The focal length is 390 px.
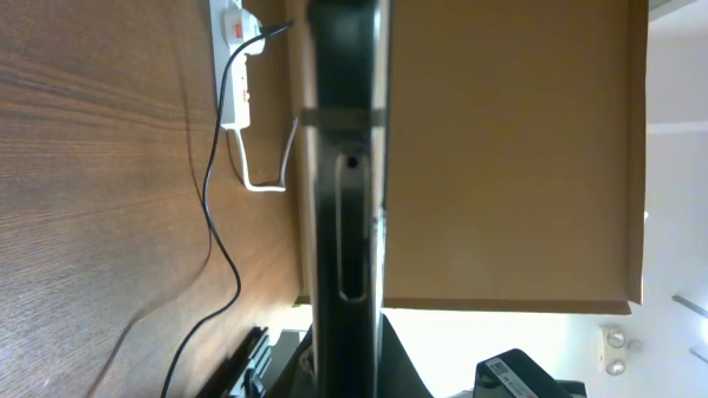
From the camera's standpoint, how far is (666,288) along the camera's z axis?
245.7 cm

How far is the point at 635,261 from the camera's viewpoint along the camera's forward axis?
2.897 feet

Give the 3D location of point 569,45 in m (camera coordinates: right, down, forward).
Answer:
(0.489, -0.349, 0.857)

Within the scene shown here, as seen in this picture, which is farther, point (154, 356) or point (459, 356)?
point (459, 356)

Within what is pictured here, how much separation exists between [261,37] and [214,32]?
0.205 feet

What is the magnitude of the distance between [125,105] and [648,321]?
10.419 feet

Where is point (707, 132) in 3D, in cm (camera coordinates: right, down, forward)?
(217.6, -40.8, 231.0)

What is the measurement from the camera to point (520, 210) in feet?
2.951

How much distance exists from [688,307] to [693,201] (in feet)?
2.304

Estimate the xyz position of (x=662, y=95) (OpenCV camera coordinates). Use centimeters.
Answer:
(188.5, -63.6, 229.3)

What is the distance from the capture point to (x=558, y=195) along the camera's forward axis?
891mm

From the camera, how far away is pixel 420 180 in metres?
0.906

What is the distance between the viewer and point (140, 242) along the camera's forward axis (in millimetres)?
353

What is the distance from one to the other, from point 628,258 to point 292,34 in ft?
3.195

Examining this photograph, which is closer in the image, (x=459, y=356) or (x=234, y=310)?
(x=234, y=310)

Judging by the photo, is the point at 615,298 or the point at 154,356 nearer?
the point at 154,356

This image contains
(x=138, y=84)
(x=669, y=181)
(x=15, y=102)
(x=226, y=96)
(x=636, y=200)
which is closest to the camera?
(x=15, y=102)

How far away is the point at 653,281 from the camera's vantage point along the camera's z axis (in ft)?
8.062

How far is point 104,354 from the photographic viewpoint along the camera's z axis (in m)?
0.304

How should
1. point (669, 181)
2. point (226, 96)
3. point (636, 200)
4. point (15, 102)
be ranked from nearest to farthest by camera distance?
point (15, 102) → point (226, 96) → point (636, 200) → point (669, 181)

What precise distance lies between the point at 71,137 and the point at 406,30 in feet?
2.493

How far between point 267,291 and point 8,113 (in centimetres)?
51.5

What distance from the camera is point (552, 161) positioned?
0.884m
